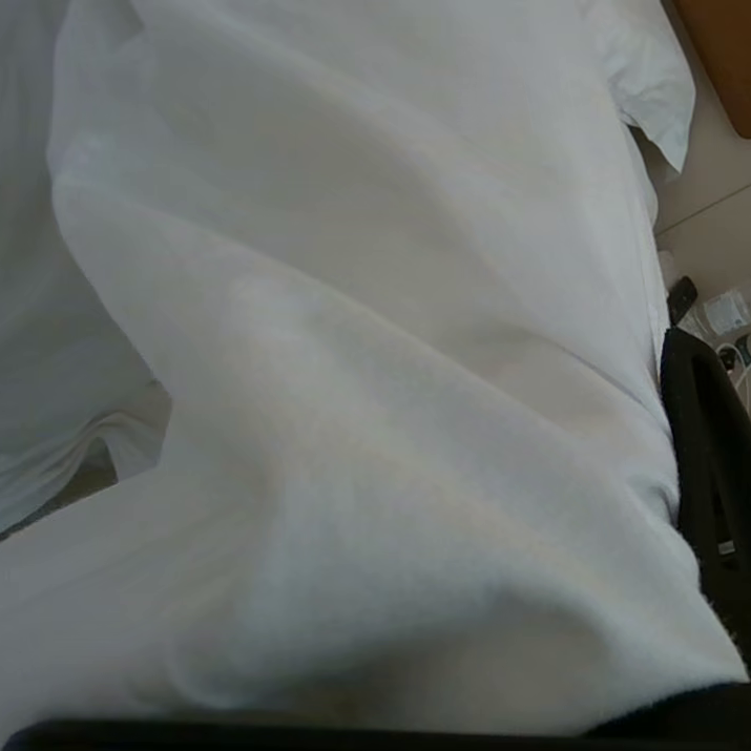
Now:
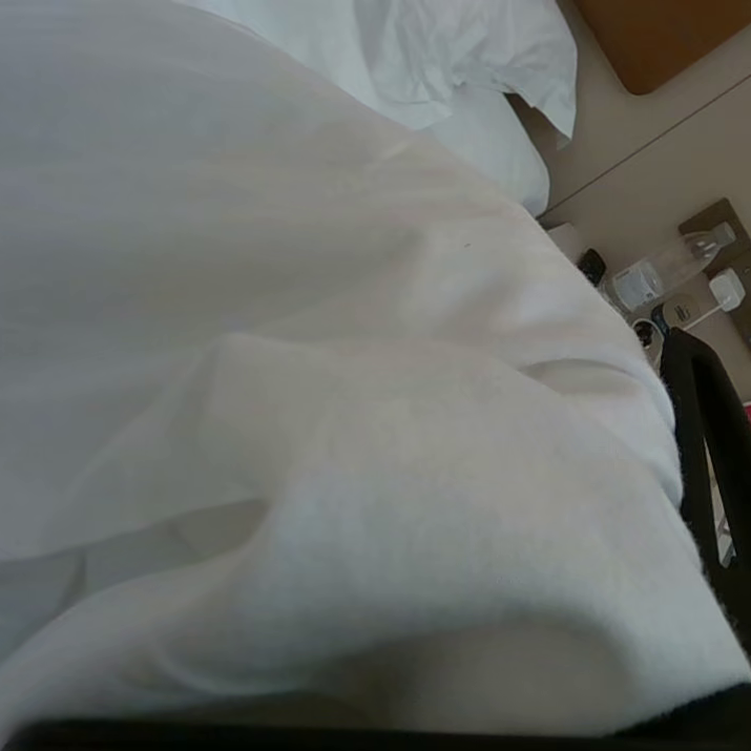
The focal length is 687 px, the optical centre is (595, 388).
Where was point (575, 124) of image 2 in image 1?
[685, 160]
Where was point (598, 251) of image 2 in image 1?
[691, 279]
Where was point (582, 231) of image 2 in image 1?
[678, 259]
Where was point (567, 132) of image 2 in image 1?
[677, 167]
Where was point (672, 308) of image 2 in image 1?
out of view
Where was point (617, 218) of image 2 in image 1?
[713, 250]
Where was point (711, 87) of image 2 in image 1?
out of view
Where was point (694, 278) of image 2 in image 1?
out of view
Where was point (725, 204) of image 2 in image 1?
out of view
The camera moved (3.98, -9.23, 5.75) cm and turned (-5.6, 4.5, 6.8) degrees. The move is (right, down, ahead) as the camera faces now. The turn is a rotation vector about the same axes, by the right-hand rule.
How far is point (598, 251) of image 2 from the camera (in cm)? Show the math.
Match in image 1: (691, 279)
Lens distortion: small
Corrected for the turn = (691, 279) rotated by (5.6, -4.5, -6.8) degrees = (620, 202)
Parallax in y = 202 - 251 = -49 px
Pixels from centre = 202 - 388 = -186 px
Depth = (focal length · move down - pixels from centre · move ahead) / parallax = (687 · (-9.23) - (-186) · 5.75) / (-49) = (-6341.01 - (-1069.5)) / (-49) = -5271.51 / (-49) = 107.6 cm
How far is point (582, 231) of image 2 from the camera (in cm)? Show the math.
Match in image 1: (678, 259)
Lens distortion: small
Corrected for the turn = (678, 259) rotated by (5.6, -4.5, -6.8) degrees = (605, 183)
Parallax in y = 183 - 231 = -48 px
Pixels from centre = 183 - 388 = -205 px
Depth = (focal length · move down - pixels from centre · move ahead) / parallax = (687 · (-9.23) - (-205) · 5.75) / (-48) = (-6341.01 - (-1178.75)) / (-48) = -5162.26 / (-48) = 107.5 cm
